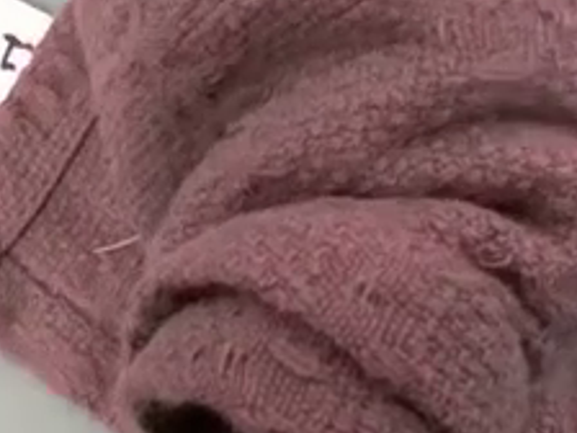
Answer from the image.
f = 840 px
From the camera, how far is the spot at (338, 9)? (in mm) The camera is 109 millimeters from the spot at (338, 9).
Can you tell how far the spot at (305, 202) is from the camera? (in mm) Around 98 millimeters.
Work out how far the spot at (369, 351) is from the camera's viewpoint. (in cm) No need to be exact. Somewhere near 8 centimeters.
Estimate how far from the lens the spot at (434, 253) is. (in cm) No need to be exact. That's 9 centimeters.
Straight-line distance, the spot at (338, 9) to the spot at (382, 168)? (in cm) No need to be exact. approx 2 centimeters
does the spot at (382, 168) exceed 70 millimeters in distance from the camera yes
